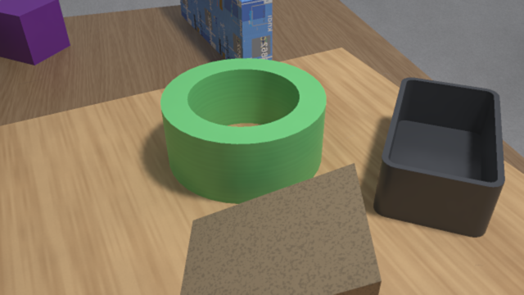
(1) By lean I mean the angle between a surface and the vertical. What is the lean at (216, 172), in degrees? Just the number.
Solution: 0
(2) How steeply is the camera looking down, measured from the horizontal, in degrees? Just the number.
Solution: 37
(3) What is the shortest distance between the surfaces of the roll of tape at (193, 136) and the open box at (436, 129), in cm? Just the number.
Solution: 4.2
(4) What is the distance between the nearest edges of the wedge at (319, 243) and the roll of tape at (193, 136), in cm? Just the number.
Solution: 1.5
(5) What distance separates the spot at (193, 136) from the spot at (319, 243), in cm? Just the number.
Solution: 10.2
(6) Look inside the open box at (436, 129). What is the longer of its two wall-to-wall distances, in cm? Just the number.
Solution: 10.6
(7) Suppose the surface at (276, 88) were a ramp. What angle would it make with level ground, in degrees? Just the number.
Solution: 90
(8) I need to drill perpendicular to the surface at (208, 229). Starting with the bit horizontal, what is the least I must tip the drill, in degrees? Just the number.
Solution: 64
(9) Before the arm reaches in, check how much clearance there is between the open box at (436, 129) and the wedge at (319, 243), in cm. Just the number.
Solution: 2.1
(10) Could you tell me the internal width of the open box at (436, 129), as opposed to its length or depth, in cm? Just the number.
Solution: 6.0
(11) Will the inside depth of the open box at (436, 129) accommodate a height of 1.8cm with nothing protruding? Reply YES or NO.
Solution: YES
